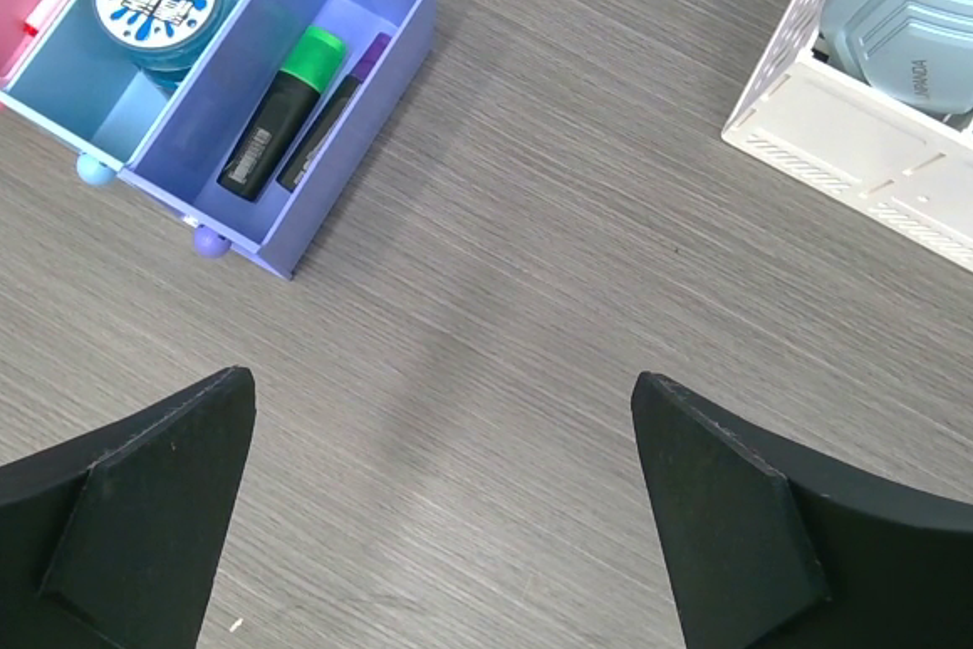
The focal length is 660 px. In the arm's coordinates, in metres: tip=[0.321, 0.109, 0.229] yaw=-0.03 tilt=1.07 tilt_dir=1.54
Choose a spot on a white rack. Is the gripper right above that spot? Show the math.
White rack: at (910, 170)
Where the gripper would land: (445, 418)
Gap right in the picture ~ 0.230 m
Gap up in the picture ~ 0.122 m
Picture right, in the arm's axes = (cos(yaw), sin(yaw)) = (cos(-0.03), sin(-0.03)) = (1.000, -0.030)
Picture up, in the arm's axes = (-sin(yaw), cos(yaw)) = (0.030, 1.000)
Move = gap right * picture right + gap up * picture up = 0.230 * (1.000, -0.030) + 0.122 * (0.030, 1.000) = (0.234, 0.115) m
Target = tip + move = (0.321, 0.109) + (0.234, 0.115) = (0.555, 0.224) m
Distance to move = sqrt(0.234**2 + 0.115**2) = 0.261 m
Lined up (within 0.02 m)? 0.261 >= 0.02, so no
